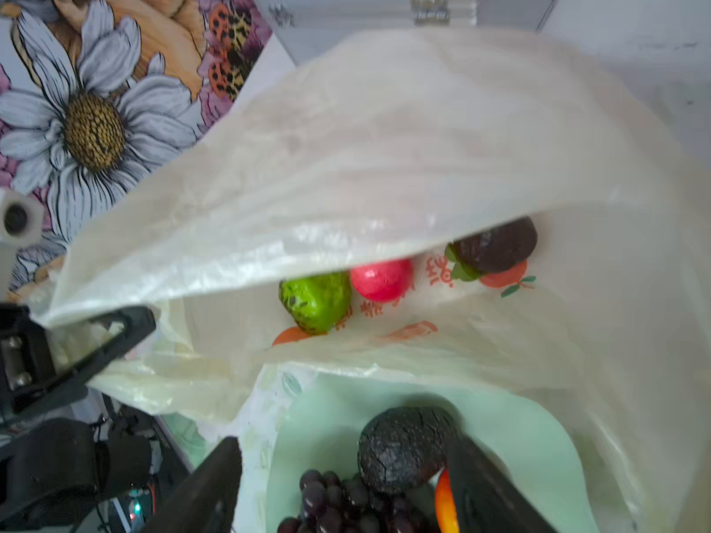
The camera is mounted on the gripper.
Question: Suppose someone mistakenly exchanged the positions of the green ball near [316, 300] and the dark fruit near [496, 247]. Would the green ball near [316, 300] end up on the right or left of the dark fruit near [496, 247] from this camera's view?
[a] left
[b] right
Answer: [b]

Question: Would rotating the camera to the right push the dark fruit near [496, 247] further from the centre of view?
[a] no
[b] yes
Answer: [a]

